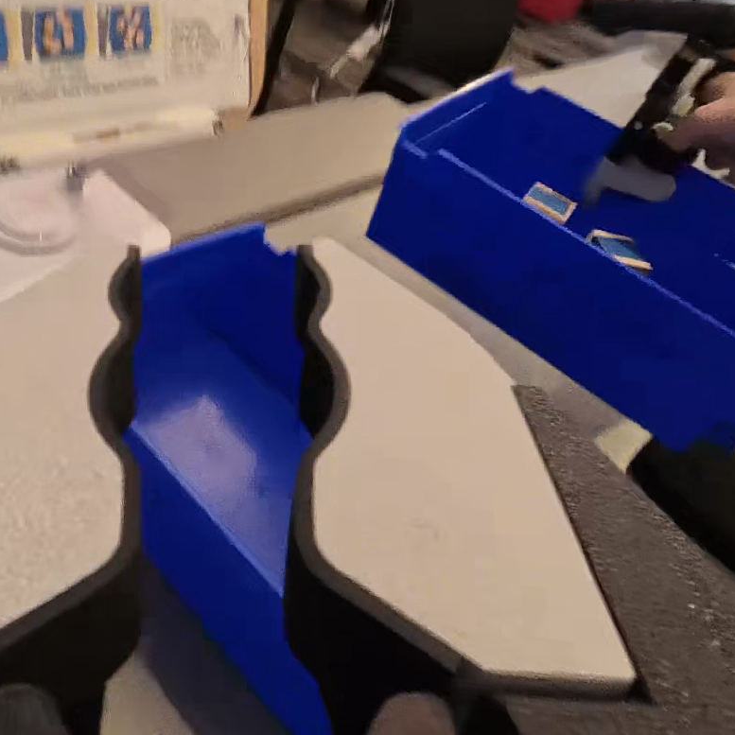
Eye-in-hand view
1. Which of these is closer to the viewer: point (368, 108) or point (254, 67)?
Between point (368, 108) and point (254, 67), the one more in the foreground is point (254, 67).
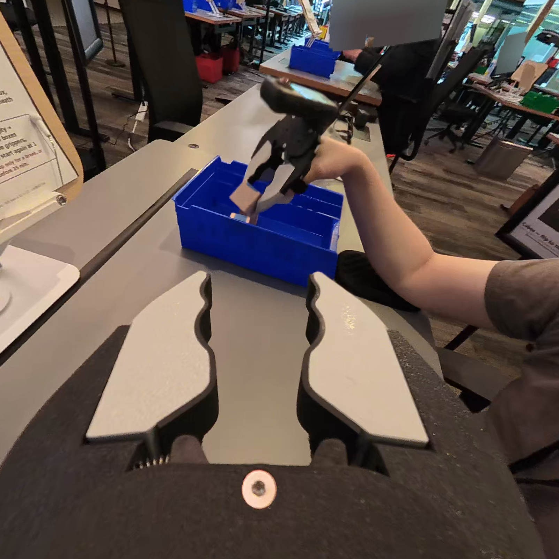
2. Which of these is closer to the viewer: point (359, 527) or point (291, 279)?
Between point (359, 527) and point (291, 279), the one more in the foreground is point (359, 527).
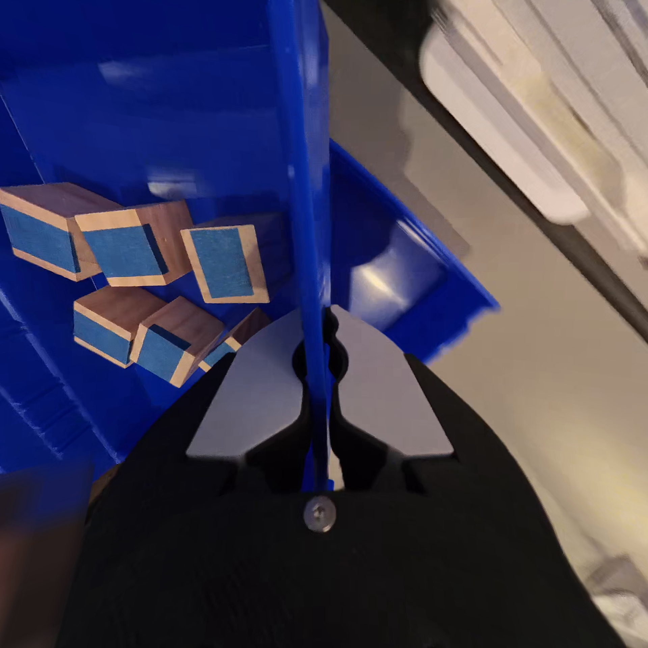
3. Which of these is closer to the viewer: point (201, 18) or point (164, 291)?
Between point (201, 18) and point (164, 291), the one more in the foreground is point (201, 18).
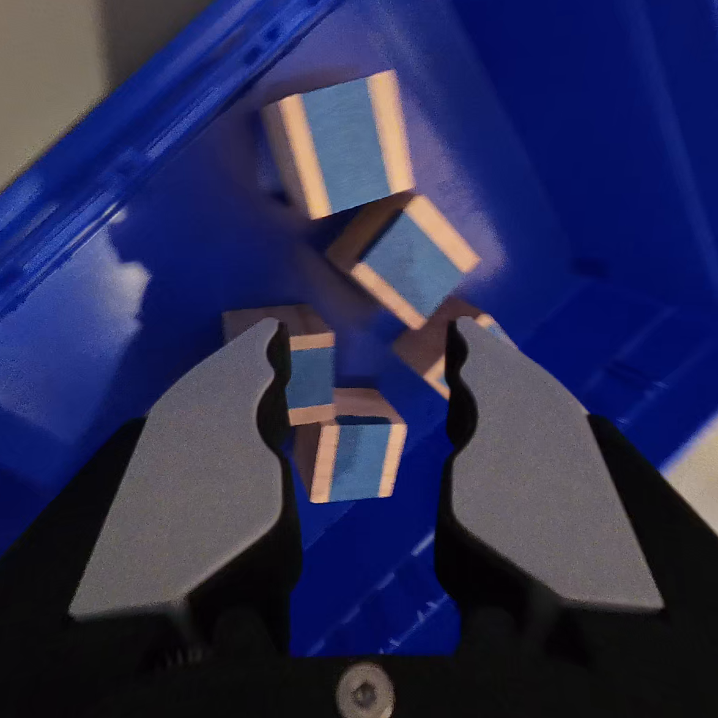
4. Which of these is closer to the viewer: point (336, 104) or point (473, 70)?
Between point (336, 104) and point (473, 70), the one more in the foreground is point (336, 104).
